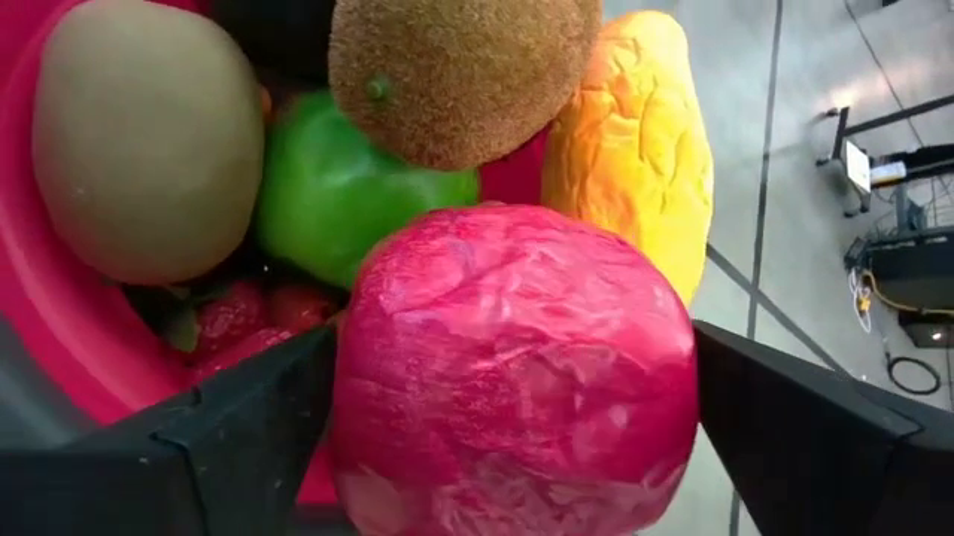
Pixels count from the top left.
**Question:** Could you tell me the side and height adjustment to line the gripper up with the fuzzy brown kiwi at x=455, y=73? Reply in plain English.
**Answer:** Move 0.6 in left and 2.3 in up to align with the fuzzy brown kiwi at x=455, y=73.

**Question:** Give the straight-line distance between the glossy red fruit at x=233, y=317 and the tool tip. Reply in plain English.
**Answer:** 3.5 in from the fingertips.

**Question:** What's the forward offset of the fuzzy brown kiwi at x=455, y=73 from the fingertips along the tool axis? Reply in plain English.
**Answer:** 0.5 in from the fingertips.

